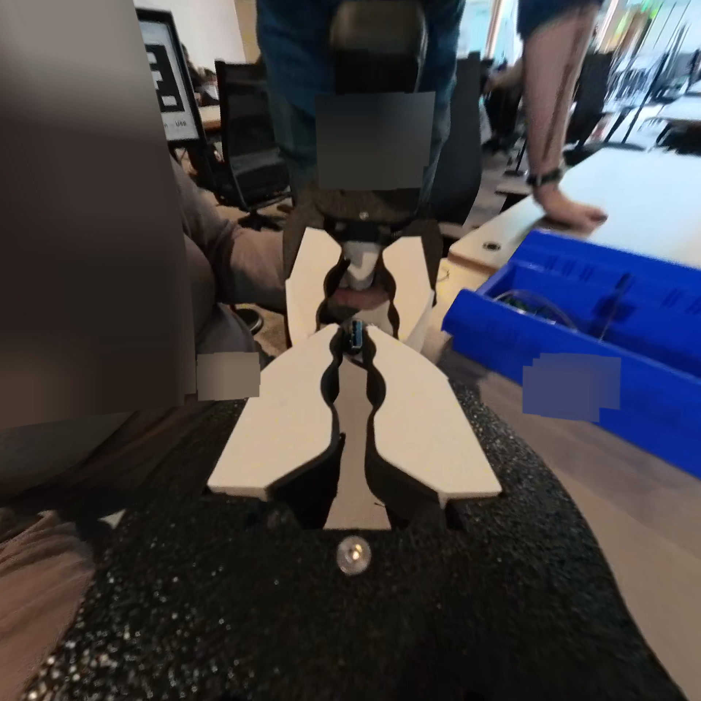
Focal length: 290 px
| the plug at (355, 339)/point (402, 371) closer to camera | point (402, 371) |
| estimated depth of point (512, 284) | 19.1 inches |
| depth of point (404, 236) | 7.5 inches |
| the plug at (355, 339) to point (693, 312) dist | 18.5 inches |
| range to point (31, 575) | 7.8 inches |
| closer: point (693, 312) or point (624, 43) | point (693, 312) |
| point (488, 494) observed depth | 2.5 inches |
